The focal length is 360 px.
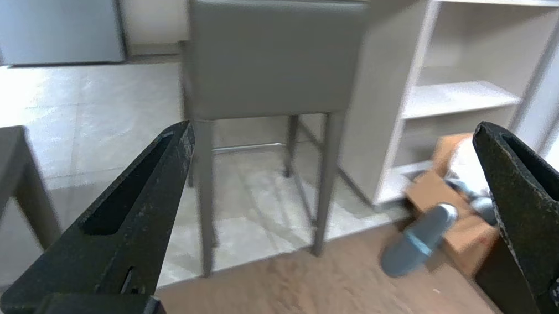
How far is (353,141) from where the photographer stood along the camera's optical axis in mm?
1233

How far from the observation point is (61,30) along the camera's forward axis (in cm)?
195.2

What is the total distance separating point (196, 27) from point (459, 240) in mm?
897

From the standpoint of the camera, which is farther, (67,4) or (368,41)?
(67,4)

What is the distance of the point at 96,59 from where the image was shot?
2091 mm

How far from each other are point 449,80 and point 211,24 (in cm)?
96.6

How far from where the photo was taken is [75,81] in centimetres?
189.4

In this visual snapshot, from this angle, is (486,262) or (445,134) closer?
(486,262)

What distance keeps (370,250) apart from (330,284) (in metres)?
0.20

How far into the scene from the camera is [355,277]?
3.439ft

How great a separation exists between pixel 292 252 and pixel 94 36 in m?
1.70

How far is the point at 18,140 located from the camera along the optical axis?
589 millimetres

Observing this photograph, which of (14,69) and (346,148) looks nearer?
(346,148)

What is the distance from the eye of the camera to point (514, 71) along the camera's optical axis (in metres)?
1.16

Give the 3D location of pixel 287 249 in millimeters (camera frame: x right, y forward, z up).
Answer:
(28, 1125, -288)

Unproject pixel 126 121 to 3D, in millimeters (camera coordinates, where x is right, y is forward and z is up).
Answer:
(-680, 1638, 163)

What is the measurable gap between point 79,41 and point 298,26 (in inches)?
70.79

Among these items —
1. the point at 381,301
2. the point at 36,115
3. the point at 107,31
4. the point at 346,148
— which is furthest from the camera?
the point at 107,31

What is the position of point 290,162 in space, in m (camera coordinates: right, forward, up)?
(0.046, 1.338, -0.018)

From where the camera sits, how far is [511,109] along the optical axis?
119.7cm

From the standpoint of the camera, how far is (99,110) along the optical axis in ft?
5.56

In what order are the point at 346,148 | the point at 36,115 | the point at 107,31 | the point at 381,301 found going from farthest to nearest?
1. the point at 107,31
2. the point at 36,115
3. the point at 346,148
4. the point at 381,301

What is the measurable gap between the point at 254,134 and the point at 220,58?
3.252 feet
